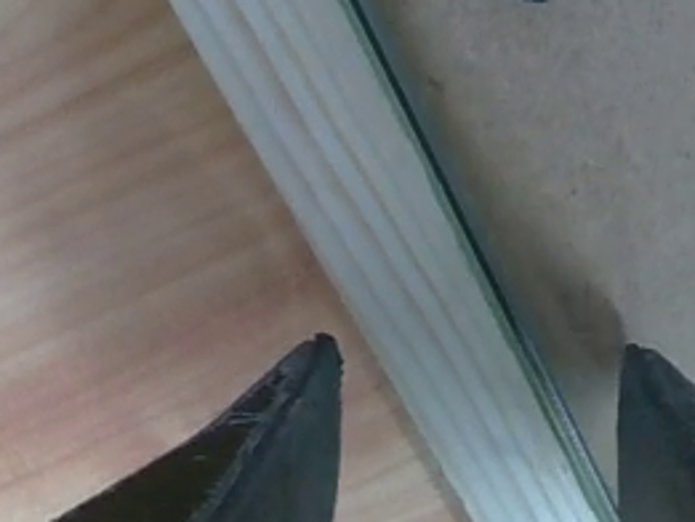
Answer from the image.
closer one? the surface at (547, 488) / the surface at (366, 38)
surface at (366, 38)
Please report the distance between the lens and the surface at (555, 147). (in centimetres) Number only.
14.0
Next, the distance between the surface at (555, 147) and the surface at (584, 376). (in centimetres) Number only.
3.6
Given 40 cm, is the surface at (584, 376) nearer the camera than that? Answer yes or no.
yes
Tell me by how much the surface at (576, 424) is farther from the camera than the surface at (254, 30). (in centimetres) Number only.
3.7
From the camera, how far is the surface at (225, 195)? (in centimetres) Number only.
14.8
